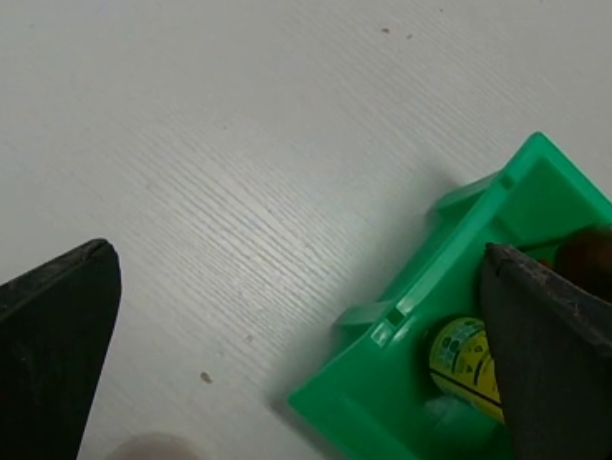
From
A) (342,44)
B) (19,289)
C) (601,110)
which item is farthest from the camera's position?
(601,110)

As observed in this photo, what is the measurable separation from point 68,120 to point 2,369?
27.7cm

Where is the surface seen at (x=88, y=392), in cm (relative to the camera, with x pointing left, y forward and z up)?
(4.4, 13.4, -3.2)

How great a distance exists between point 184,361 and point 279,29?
0.200 meters

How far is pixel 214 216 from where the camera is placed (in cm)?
36.2

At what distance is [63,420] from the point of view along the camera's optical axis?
0.401 ft

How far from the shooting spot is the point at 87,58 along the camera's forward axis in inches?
14.14

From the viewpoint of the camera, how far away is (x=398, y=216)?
15.23 inches

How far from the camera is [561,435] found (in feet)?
0.327

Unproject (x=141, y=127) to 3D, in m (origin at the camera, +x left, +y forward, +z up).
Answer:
(0.091, 0.360, 0.057)

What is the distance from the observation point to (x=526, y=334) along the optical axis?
115mm

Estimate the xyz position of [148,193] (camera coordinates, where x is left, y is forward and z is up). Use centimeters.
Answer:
(8.5, 35.6, 2.0)

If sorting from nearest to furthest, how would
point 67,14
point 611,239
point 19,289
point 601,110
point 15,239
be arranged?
point 19,289 → point 611,239 → point 15,239 → point 67,14 → point 601,110

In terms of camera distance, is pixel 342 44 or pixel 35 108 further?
pixel 342 44

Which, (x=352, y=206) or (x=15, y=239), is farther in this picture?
(x=352, y=206)

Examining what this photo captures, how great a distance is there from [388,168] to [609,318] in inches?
11.76

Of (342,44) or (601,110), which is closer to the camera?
(342,44)

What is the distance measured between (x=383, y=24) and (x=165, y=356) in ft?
0.784

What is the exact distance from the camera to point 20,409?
106 millimetres

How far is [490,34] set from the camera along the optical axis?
1.386 feet

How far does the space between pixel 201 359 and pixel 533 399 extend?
0.256 meters

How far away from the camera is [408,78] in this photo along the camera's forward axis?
15.87 inches

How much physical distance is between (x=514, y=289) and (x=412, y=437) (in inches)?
10.51
